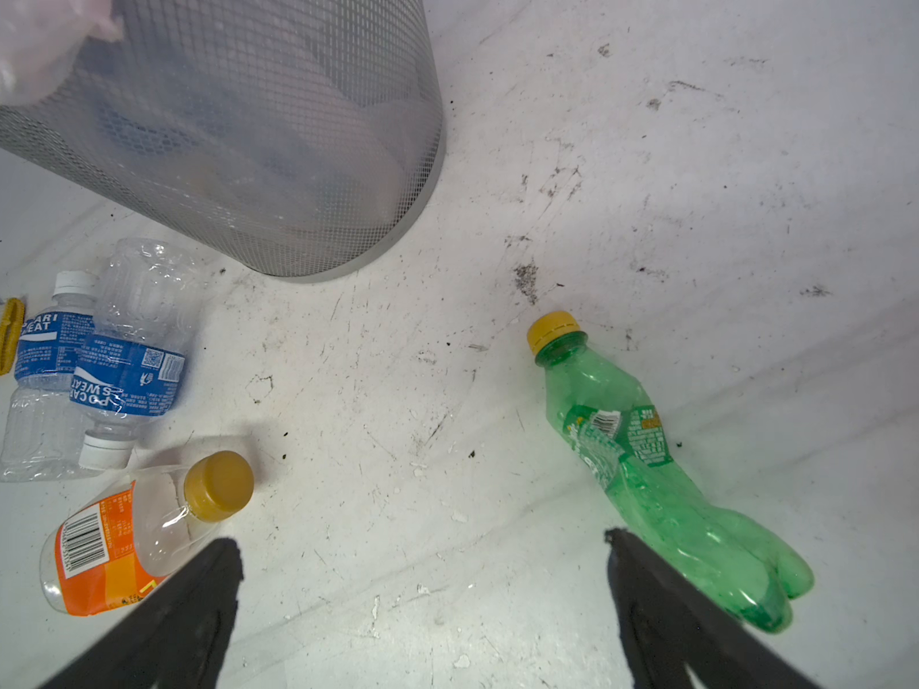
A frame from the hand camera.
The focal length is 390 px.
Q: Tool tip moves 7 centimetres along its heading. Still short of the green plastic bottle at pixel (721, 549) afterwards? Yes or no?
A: No.
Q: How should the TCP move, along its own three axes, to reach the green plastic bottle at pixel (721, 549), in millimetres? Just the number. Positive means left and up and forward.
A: (-117, -48, 34)
